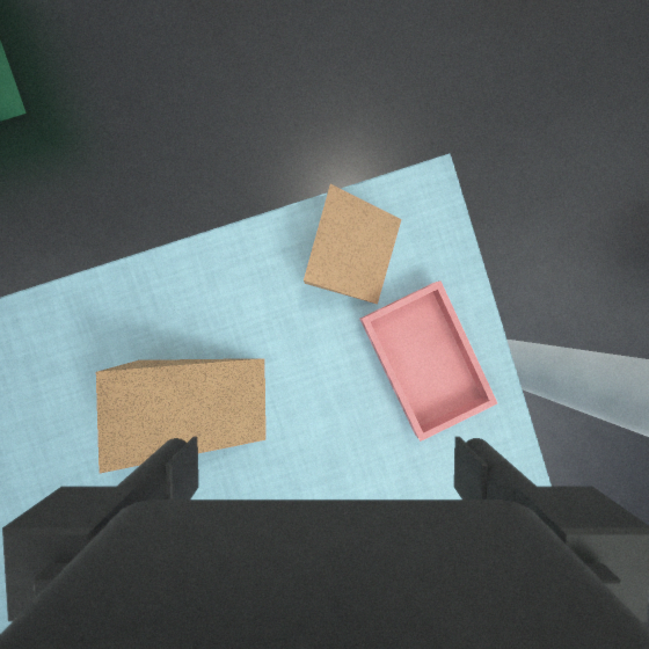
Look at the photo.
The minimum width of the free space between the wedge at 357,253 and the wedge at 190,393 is 3.3 in.
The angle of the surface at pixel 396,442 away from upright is 90 deg.
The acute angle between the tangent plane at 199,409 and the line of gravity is 60 deg.
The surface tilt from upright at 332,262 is 62 deg.
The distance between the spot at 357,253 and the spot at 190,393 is 7.9 in.
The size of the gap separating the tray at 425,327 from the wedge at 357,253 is 0.2 in.
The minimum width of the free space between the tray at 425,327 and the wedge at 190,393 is 4.0 in.
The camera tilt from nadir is 3 deg.
